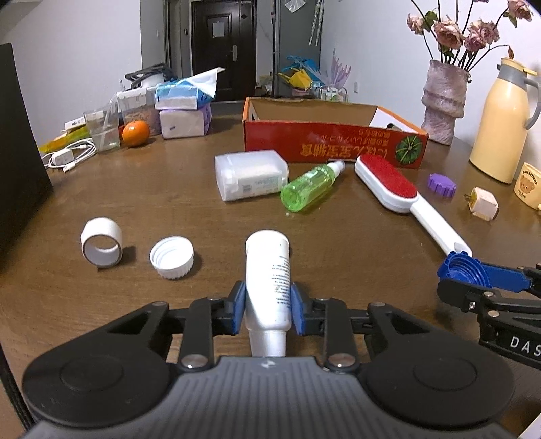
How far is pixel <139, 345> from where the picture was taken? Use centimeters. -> About 6.1 centimeters from the camera.
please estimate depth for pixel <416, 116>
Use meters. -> Pixel <416, 116> sits about 1.026 meters away.
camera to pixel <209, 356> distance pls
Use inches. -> Close to 2.4 inches.
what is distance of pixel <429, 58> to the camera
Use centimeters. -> The camera is 80.7 centimeters from pixel <429, 58>.
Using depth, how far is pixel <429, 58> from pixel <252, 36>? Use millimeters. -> About 3927 millimeters.
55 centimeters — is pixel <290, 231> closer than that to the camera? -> Yes.
